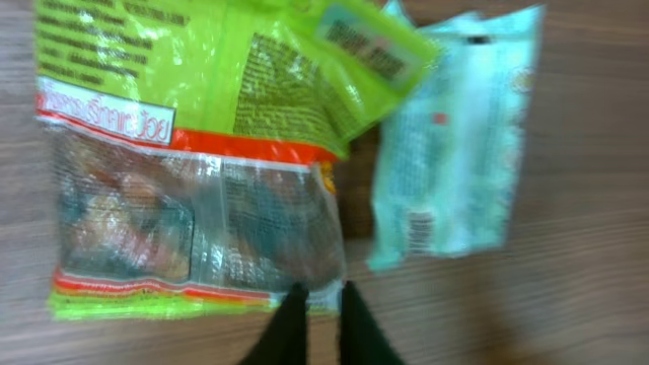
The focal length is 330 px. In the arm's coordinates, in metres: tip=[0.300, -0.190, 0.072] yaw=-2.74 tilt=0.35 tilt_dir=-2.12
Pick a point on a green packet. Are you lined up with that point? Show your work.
Green packet: at (248, 79)
Going straight down, the gripper lands at: (293, 239)
Gap right in the picture ~ -0.015 m
Gap up in the picture ~ 0.063 m
Picture right, in the arm's axes = (cos(yaw), sin(yaw)) = (cos(-2.74), sin(-2.74)) = (-0.920, -0.391)
Picture up, in the arm's axes = (-sin(yaw), cos(yaw)) = (0.391, -0.920)
Move = gap right * picture right + gap up * picture up = -0.015 * (-0.920, -0.391) + 0.063 * (0.391, -0.920) = (0.038, -0.052) m
Target = tip + move = (0.300, -0.190) + (0.038, -0.052) = (0.338, -0.242) m
Distance to move = sqrt(0.038**2 + (-0.052)**2) = 0.064 m
Lined up (within 0.02 m)? 0.064 >= 0.02, so no
